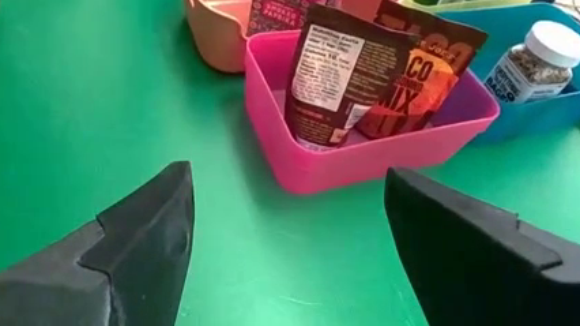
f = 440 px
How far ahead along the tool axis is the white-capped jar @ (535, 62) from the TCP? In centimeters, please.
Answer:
around 25.5 cm
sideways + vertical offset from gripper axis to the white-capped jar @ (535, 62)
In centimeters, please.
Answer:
right: 22.1 cm, down: 3.7 cm
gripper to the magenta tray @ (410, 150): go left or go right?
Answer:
right
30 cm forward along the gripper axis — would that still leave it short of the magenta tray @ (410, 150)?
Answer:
no
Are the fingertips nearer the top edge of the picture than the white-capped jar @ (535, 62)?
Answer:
no
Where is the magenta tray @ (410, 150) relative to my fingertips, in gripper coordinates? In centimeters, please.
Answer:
right: 10.9 cm, down: 9.4 cm, forward: 20.9 cm
